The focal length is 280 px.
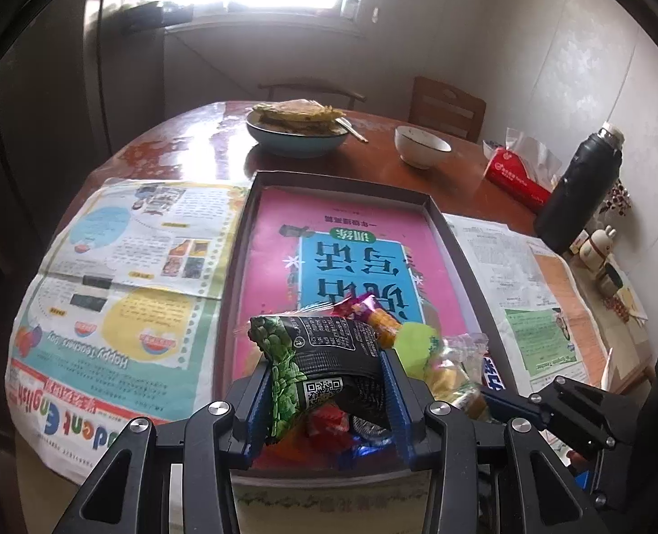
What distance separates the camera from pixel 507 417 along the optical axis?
0.12 meters

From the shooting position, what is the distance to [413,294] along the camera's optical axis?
261 millimetres

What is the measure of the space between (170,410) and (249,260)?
0.15 m

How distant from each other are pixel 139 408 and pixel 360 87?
4.677 feet

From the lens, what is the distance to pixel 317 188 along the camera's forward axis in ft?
1.08

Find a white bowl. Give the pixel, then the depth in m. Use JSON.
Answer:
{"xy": [422, 147], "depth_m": 0.446}

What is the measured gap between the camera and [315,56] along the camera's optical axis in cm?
101.3

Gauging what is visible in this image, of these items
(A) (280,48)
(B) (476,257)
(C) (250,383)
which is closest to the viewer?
(C) (250,383)

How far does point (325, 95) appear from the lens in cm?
113.2

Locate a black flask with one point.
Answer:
(581, 187)

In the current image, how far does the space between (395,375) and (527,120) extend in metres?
1.32

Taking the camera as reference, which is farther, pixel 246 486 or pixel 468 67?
pixel 468 67

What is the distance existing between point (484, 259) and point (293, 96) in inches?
46.28

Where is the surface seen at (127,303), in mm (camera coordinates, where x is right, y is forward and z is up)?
(-185, 204, -31)

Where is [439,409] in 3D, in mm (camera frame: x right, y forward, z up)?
(35, 73, -44)

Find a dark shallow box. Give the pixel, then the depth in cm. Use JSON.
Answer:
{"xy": [244, 245], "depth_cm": 25.3}

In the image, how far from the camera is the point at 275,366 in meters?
0.10

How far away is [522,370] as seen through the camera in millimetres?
233

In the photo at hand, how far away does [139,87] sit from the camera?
2.239 ft

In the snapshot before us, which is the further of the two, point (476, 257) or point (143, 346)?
point (476, 257)

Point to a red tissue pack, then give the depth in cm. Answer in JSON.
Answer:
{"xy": [516, 174], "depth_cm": 51.2}
